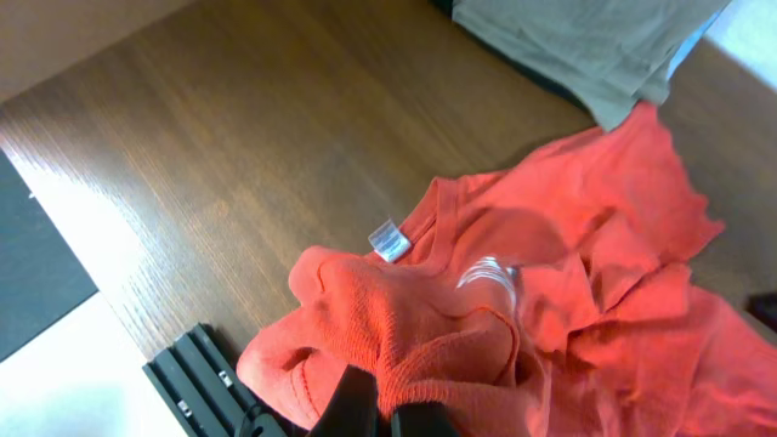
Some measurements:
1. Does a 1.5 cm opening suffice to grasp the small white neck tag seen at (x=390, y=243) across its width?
no
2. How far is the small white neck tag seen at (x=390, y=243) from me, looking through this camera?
about 0.415 m
